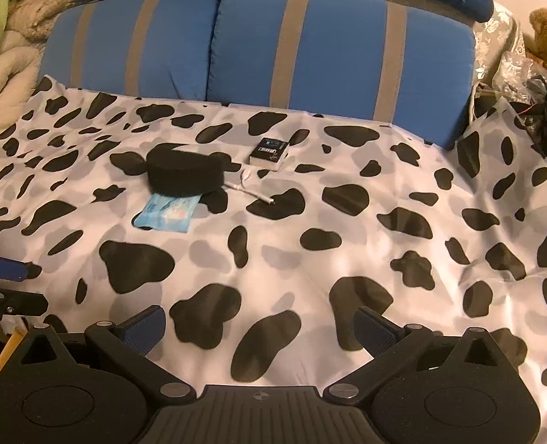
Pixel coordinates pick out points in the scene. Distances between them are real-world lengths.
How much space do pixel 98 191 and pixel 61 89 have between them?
0.520 m

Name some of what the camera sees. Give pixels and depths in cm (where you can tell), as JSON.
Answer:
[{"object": "black foam block", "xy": [186, 176], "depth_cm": 37.0}, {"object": "small black box", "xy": [270, 150], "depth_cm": 48.1}, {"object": "light blue tissue pack", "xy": [166, 212], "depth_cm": 35.7}, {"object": "white cable", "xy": [252, 193]}, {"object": "cow-print sheet", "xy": [341, 218], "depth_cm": 37.6}]

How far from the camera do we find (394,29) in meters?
0.453

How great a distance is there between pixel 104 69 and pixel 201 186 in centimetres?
54.6

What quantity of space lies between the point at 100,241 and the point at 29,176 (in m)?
0.303

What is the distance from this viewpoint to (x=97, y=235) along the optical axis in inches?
12.91

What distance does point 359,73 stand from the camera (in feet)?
1.671

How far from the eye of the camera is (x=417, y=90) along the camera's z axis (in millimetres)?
489

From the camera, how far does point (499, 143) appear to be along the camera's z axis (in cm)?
40.4

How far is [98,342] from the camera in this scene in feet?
0.219

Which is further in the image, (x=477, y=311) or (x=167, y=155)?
(x=167, y=155)

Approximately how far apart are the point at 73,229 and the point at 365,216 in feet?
1.324

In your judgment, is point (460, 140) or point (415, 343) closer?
point (415, 343)

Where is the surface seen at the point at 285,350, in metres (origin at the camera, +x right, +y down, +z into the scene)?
(0.012, 0.117, 0.246)

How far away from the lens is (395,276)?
1.009ft

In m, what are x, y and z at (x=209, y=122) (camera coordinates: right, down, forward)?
(-0.134, -0.215, 0.580)

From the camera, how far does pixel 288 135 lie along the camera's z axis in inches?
21.60

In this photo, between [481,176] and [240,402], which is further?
[481,176]
